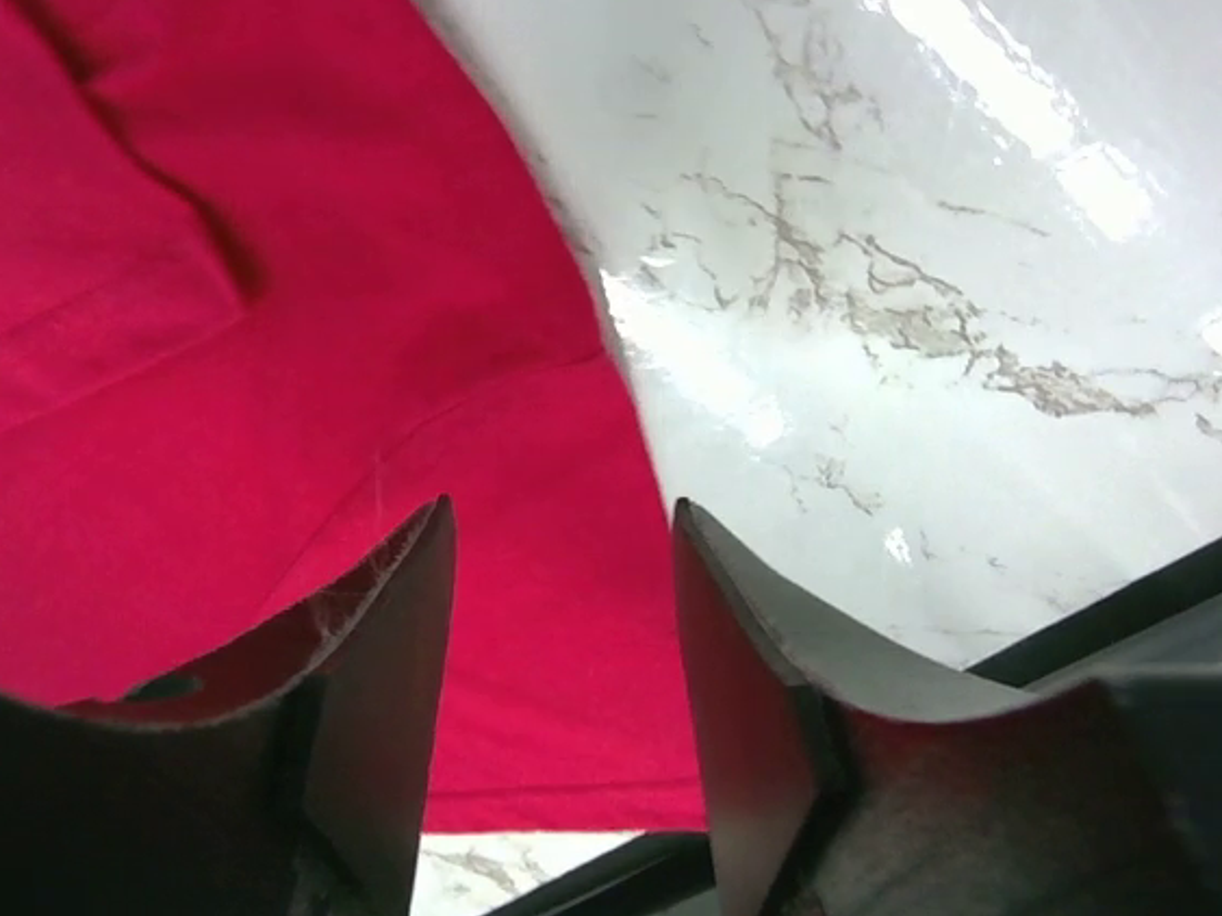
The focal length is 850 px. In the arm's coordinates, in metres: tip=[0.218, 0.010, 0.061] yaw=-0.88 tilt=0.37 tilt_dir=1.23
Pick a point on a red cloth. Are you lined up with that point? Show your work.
Red cloth: at (413, 357)
Spot straight below the gripper: (604, 381)
Offset right in the picture ~ -0.044 m
Offset up in the picture ~ 0.004 m
Picture right, in the arm's axes = (cos(yaw), sin(yaw)) = (cos(-0.88), sin(-0.88)) = (0.637, -0.771)
Picture up, in the arm's axes = (-sin(yaw), cos(yaw)) = (0.771, 0.637)
Move = offset right * picture right + offset up * picture up = -0.044 * (0.637, -0.771) + 0.004 * (0.771, 0.637) = (-0.025, 0.036) m
New position = tip + move = (0.218, 0.010) + (-0.025, 0.036) = (0.193, 0.046) m
Distance to move = sqrt((-0.025)**2 + 0.036**2) = 0.044 m
Lined up (within 0.02 m)? 0.044 >= 0.02, so no
